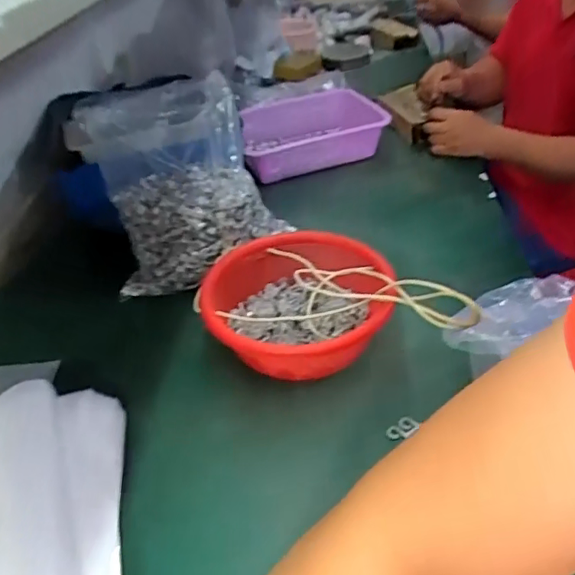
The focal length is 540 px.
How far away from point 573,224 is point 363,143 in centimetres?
40.4

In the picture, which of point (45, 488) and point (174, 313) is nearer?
point (45, 488)

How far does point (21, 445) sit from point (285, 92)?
2.733ft

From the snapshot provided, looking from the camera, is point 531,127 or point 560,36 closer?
point 560,36

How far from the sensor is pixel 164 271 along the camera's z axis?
744mm

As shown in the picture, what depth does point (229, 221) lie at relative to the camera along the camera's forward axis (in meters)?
0.72

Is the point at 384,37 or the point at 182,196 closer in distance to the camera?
the point at 182,196

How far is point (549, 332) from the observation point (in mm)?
242

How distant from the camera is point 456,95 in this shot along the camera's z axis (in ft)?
3.14

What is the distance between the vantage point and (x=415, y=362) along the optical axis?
0.60m

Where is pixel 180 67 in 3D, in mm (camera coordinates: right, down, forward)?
(-236, -483, 1194)

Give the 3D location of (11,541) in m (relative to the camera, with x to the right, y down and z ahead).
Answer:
(-0.229, 0.212, 0.453)

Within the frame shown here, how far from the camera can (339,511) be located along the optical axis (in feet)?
0.91

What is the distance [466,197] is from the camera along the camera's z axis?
859 mm

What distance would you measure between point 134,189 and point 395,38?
722 millimetres

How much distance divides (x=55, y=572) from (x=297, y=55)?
0.97 meters

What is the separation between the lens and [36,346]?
80.9cm

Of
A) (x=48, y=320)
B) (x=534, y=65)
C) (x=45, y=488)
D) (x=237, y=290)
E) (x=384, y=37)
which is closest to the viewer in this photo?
(x=45, y=488)

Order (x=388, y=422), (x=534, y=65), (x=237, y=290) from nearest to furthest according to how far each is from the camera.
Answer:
(x=388, y=422) → (x=237, y=290) → (x=534, y=65)

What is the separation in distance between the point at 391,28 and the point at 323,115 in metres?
0.35

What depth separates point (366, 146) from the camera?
92.3 cm

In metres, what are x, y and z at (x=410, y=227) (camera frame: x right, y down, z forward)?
(0.187, -0.091, 0.825)

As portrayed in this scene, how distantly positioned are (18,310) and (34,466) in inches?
13.56
